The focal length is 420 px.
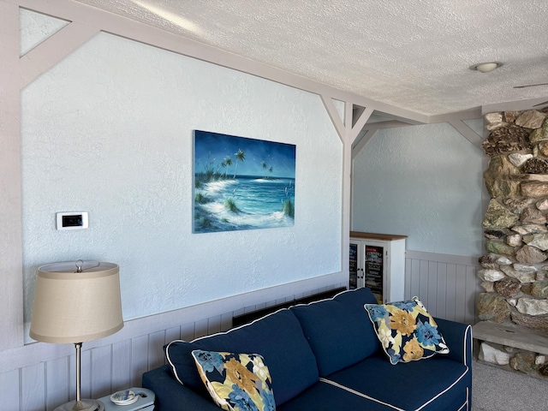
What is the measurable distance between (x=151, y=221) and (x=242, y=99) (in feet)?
3.33

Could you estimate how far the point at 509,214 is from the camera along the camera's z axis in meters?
3.98

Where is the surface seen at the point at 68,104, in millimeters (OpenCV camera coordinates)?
(-975, -476, 1987)

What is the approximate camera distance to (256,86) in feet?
9.38

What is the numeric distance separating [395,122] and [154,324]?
3.61 m

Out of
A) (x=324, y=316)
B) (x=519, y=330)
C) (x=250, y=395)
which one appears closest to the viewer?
(x=250, y=395)

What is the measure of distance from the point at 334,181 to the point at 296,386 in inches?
72.0

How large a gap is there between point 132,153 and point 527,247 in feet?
11.6

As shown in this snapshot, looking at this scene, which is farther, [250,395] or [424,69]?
[424,69]

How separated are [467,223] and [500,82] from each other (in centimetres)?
158

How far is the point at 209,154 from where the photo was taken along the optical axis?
2.56m

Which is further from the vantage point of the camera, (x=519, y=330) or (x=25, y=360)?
(x=519, y=330)

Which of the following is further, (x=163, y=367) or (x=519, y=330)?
(x=519, y=330)

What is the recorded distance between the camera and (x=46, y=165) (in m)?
1.93

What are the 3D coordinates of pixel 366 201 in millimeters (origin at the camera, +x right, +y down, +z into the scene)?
(1127, -47, 5141)

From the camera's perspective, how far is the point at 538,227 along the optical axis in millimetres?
3809

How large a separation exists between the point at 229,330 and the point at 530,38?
7.64 ft

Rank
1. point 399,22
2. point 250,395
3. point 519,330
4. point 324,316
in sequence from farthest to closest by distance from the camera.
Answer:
1. point 519,330
2. point 324,316
3. point 399,22
4. point 250,395

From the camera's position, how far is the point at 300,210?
3.24m

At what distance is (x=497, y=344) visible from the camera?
148 inches

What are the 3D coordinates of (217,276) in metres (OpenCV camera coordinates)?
(-0.36, 0.45, 2.67)

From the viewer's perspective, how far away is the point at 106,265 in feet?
6.49

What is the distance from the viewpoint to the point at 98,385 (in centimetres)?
212
